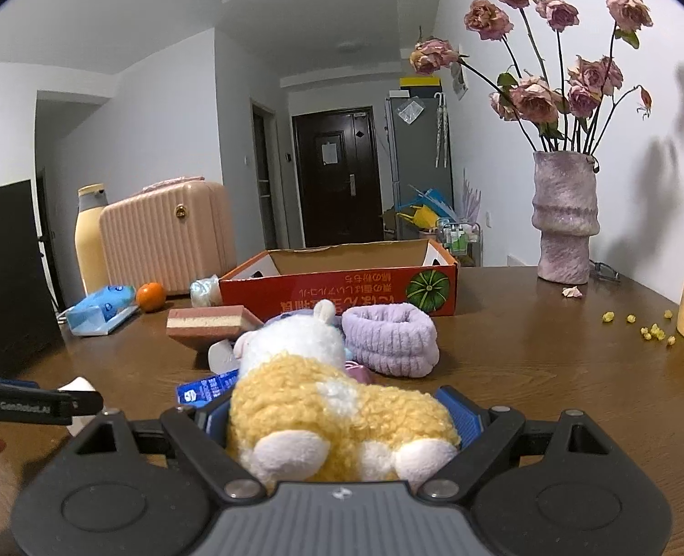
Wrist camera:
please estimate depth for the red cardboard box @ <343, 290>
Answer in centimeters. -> About 44.1 cm.
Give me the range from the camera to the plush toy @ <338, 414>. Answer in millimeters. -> About 98 mm.
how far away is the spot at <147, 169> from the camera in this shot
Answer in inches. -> About 110.4 in.
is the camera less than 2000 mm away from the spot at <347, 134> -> No.
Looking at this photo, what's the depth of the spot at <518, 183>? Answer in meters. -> About 1.287 m.
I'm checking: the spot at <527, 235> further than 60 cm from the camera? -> Yes.
